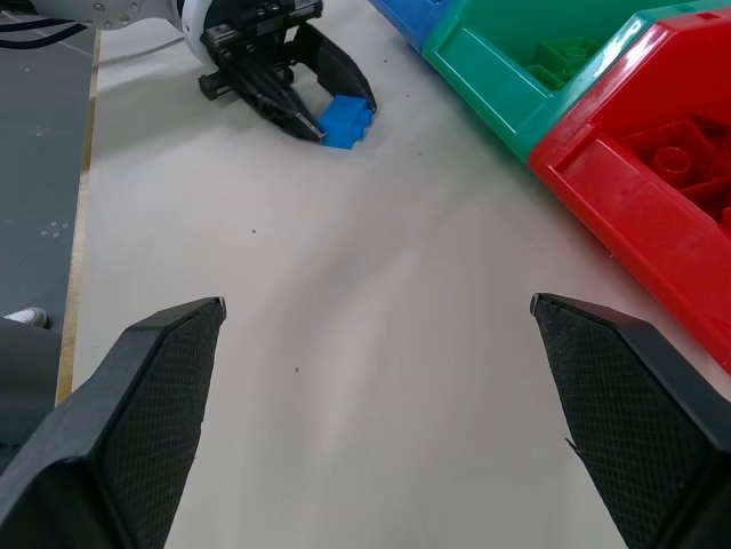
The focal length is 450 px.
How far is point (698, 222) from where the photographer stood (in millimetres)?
148

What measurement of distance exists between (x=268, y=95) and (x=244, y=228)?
0.299 feet

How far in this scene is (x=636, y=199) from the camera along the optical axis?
165mm

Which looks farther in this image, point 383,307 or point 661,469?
point 383,307

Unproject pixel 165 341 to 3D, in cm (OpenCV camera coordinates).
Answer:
(-3.1, 1.1, 7.2)

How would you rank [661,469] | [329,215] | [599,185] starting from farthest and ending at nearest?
[329,215], [599,185], [661,469]

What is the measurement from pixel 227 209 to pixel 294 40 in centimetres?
14.2

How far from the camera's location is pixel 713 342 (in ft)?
0.471

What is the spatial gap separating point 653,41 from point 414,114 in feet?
0.457

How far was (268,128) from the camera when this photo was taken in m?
0.281

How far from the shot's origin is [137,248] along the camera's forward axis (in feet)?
0.707

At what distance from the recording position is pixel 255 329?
7.29 inches

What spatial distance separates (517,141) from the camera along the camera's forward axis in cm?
20.7

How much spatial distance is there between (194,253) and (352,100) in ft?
0.427

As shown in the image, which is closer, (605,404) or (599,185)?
(605,404)

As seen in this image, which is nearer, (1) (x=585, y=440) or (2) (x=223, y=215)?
(1) (x=585, y=440)

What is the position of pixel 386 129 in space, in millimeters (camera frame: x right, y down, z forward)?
(16, -87, 274)

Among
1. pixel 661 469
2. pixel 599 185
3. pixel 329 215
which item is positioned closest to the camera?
pixel 661 469

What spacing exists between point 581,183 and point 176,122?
0.242 meters

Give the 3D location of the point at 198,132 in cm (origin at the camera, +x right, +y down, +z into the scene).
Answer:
(-10.1, -8.8, 28.1)

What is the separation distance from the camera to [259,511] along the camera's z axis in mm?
138

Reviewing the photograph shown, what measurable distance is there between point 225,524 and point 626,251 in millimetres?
165

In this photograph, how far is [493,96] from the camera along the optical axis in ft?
0.732
